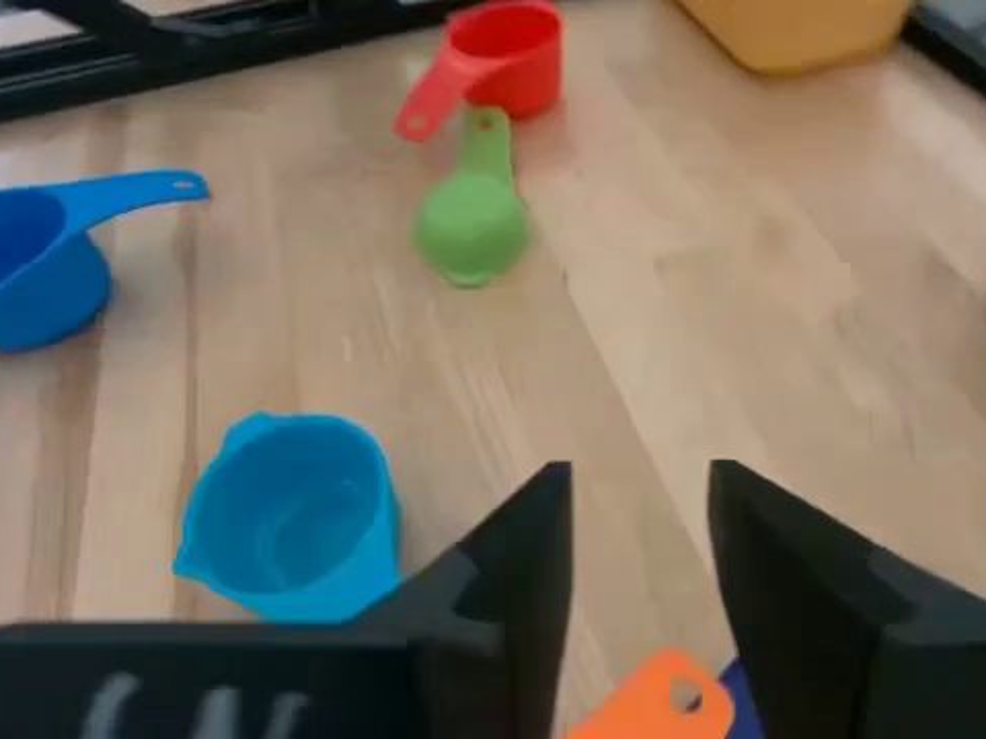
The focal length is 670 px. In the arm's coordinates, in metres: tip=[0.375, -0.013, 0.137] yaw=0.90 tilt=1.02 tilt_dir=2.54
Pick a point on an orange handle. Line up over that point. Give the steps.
Orange handle: at (648, 694)
Where the gripper would land: (647, 690)
Gap right in the picture ~ 0.000 m
Gap up in the picture ~ -0.001 m
Picture right, in the arm's axes = (cos(yaw), sin(yaw)) = (cos(0.90), sin(0.90)) = (0.622, 0.783)
Picture up, in the arm's axes = (-sin(yaw), cos(yaw)) = (-0.783, 0.622)
Move = gap right * picture right + gap up * picture up = 0.000 * (0.622, 0.783) + (-0.001) * (-0.783, 0.622) = (0.001, -0.001) m
Target = tip + move = (0.375, -0.013) + (0.001, -0.001) = (0.376, -0.014) m
Distance to move = sqrt(0.001**2 + (-0.001)**2) = 0.001 m
Lined up already (within 0.02 m)? 0.001 < 0.02, so yes
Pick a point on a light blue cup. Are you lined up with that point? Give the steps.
Light blue cup: at (292, 512)
Where the gripper would land: (647, 690)
Gap right in the picture ~ -0.139 m
Gap up in the picture ~ 0.067 m
Picture right, in the arm's axes = (cos(yaw), sin(yaw)) = (cos(0.90), sin(0.90)) = (0.622, 0.783)
Picture up, in the arm's axes = (-sin(yaw), cos(yaw)) = (-0.783, 0.622)
Move = gap right * picture right + gap up * picture up = -0.139 * (0.622, 0.783) + 0.067 * (-0.783, 0.622) = (-0.139, -0.067) m
Target = tip + move = (0.375, -0.013) + (-0.139, -0.067) = (0.236, -0.080) m
Distance to move = sqrt((-0.139)**2 + (-0.067)**2) = 0.154 m
Lined up (within 0.02 m)? 0.154 >= 0.02, so no
